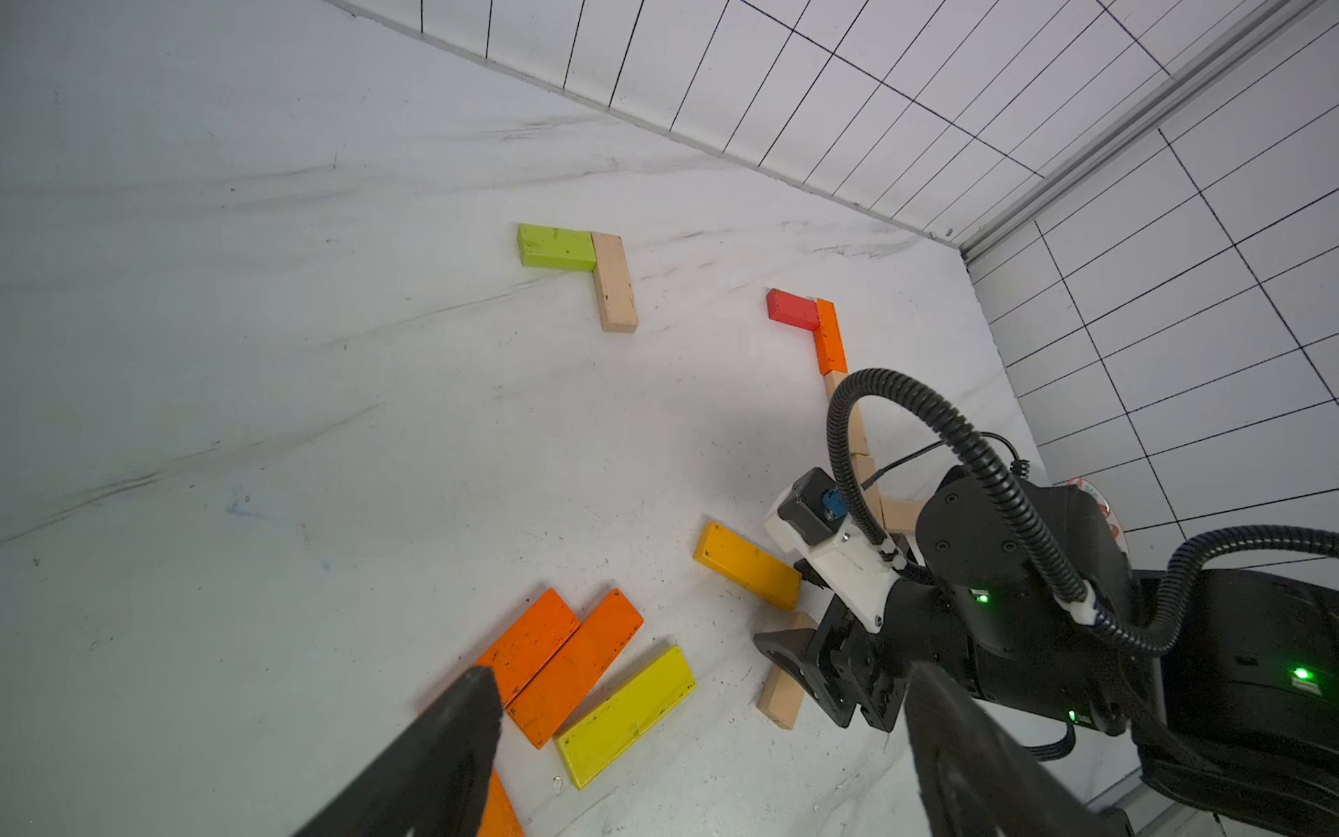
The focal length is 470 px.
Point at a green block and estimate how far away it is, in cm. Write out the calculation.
Pixel: (555, 248)
Opposite edges: (519, 244), (594, 251)
Span in pixels = sqrt((594 - 519)^2 + (251 - 244)^2) = 75 px
Actual span ≈ 6.1 cm
Distance from the camera = focal length * actual span / span in pixels = 470 * 6.1 / 75 = 38.2 cm
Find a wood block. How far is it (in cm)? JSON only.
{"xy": [565, 681], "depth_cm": 28.2}
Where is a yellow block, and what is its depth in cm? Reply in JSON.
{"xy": [602, 736], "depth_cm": 28.1}
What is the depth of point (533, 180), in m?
0.422
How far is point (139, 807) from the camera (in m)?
0.201
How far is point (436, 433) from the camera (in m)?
0.308
